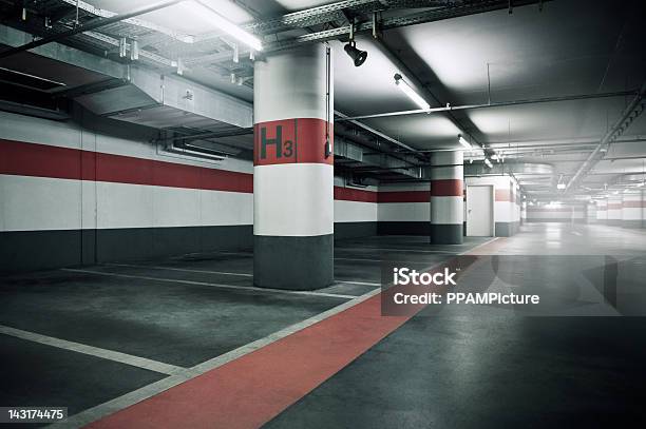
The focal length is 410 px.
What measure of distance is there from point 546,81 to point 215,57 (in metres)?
8.04

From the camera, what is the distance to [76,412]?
277 centimetres

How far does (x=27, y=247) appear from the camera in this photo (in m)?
9.63

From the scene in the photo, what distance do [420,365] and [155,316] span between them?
11.6 ft

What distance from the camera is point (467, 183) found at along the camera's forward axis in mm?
24984

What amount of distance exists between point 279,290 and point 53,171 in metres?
6.96

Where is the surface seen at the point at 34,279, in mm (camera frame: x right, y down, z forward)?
(-5985, 1357, 8484)

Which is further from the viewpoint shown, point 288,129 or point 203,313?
point 288,129

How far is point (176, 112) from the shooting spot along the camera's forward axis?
983 centimetres

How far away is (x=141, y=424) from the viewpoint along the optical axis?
2.62 metres

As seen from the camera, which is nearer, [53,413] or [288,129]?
[53,413]

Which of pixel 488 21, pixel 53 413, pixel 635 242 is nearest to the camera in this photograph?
pixel 53 413

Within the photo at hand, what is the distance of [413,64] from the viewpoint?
9.23 metres

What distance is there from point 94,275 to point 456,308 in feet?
25.3

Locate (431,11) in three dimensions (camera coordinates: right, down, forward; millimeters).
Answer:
(1562, -2940, 5906)

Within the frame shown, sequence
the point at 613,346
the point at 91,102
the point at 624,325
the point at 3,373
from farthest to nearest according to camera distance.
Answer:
the point at 91,102
the point at 624,325
the point at 613,346
the point at 3,373

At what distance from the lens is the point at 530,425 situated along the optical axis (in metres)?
2.62

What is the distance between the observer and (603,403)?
2.91m

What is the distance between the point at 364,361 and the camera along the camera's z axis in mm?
3797

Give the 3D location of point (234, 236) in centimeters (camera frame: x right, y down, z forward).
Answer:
(-346, 87, 1606)

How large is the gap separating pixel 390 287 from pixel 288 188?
2.62 metres

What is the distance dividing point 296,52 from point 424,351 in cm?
550

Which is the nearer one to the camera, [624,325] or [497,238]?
[624,325]
